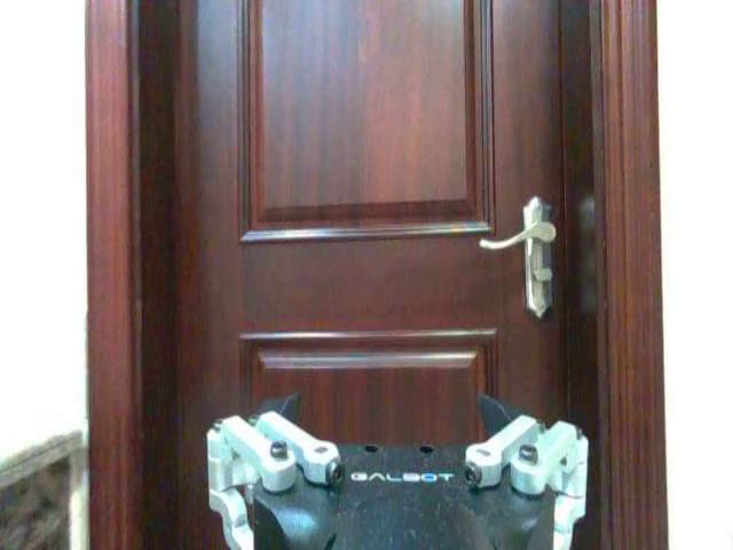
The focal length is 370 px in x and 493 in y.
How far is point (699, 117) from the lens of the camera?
503 millimetres

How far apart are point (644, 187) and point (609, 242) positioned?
0.228 ft

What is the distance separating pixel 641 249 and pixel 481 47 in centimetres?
34.4

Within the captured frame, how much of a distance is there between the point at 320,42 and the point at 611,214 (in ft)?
1.662

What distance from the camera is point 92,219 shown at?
0.552 metres

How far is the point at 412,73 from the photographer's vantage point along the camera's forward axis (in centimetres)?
64.0

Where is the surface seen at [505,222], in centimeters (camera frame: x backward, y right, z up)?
(-62.3, 22.6, 6.8)

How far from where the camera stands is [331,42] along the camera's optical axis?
65.3cm

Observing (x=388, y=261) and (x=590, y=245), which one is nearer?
(x=590, y=245)

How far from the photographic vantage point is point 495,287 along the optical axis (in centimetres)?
61.9

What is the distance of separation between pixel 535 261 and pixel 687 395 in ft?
0.783

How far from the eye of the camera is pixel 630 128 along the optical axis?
20.00 inches

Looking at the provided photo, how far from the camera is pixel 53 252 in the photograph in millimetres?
567

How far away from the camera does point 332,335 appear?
25.16 inches

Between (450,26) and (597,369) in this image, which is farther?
(450,26)

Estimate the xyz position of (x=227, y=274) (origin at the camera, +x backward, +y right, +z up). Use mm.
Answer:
(-655, -252, 4)

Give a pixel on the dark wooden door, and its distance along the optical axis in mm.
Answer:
[367,229], 635 mm
